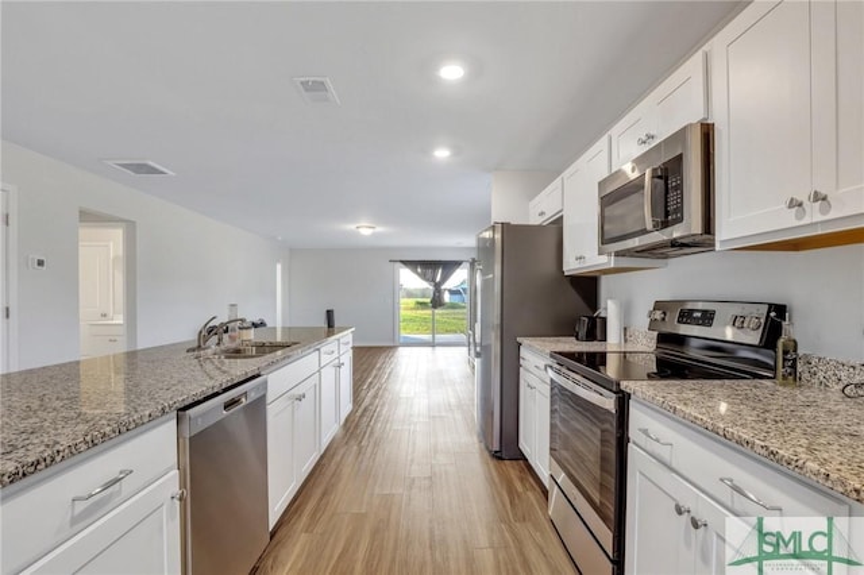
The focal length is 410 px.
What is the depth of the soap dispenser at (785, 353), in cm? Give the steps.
Endpoints: (787, 313), (786, 384)
Actual size ~ 24.6 cm
Size in pixels = sqrt((787 - 786)**2 + (384 - 313)**2) = 71 px
Depth = focal length * actual size / size in pixels = 410 * 24.6 / 71 = 142.1 cm
